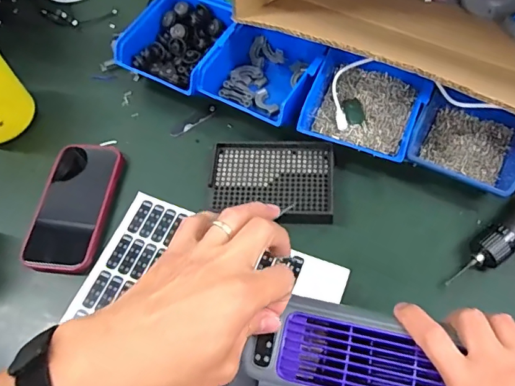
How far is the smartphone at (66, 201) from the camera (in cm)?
51.3
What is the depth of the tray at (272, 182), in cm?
49.4
